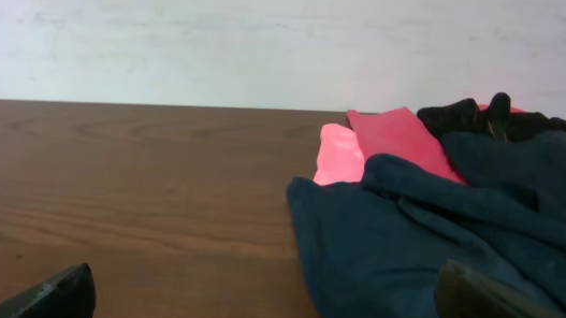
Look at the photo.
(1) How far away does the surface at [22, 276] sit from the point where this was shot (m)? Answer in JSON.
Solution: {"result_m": 0.282}
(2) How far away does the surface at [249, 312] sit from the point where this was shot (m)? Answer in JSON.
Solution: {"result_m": 0.267}
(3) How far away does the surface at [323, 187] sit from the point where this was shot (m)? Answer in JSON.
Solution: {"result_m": 0.385}
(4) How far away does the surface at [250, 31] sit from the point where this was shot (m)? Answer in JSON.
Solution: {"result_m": 0.535}
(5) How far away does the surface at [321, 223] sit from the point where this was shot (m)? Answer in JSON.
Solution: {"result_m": 0.332}
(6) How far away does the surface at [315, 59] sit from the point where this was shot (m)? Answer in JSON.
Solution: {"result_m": 0.553}
